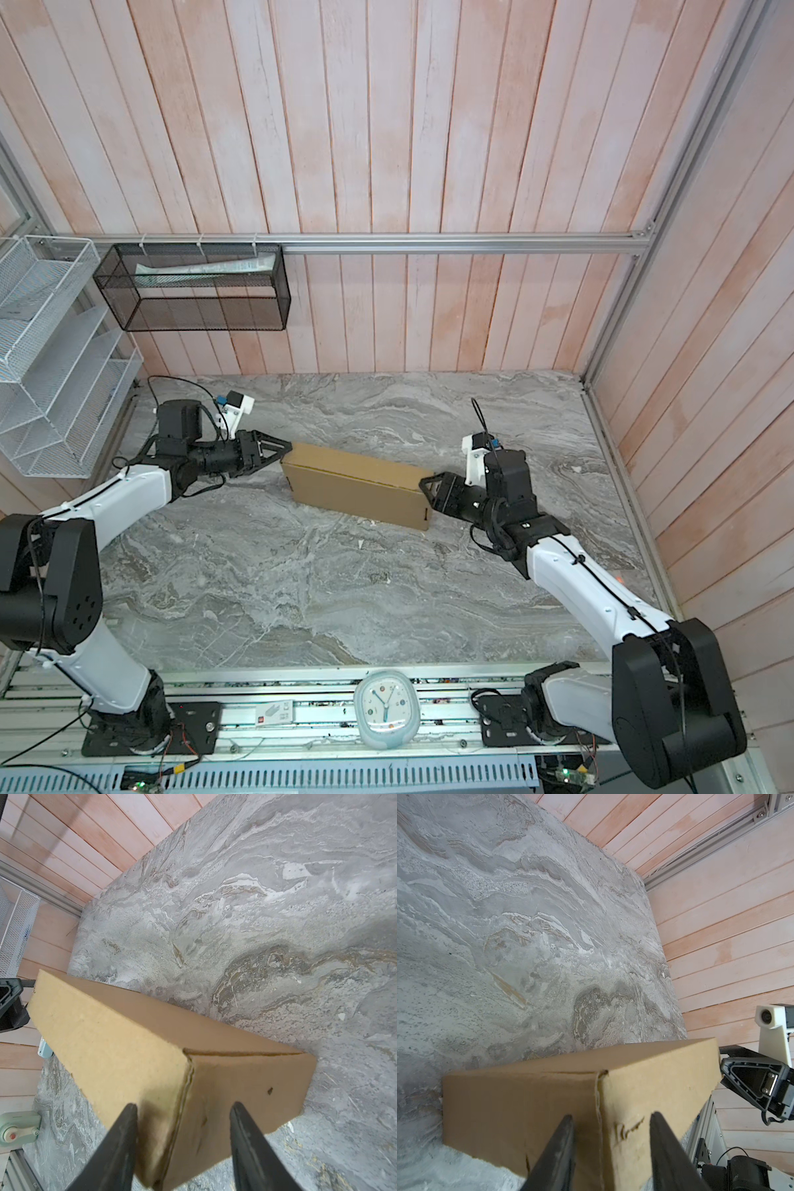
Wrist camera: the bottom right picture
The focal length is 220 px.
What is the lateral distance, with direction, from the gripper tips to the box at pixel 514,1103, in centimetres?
left by 5.1 centimetres
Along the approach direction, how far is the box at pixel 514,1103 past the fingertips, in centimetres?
2.2 centimetres
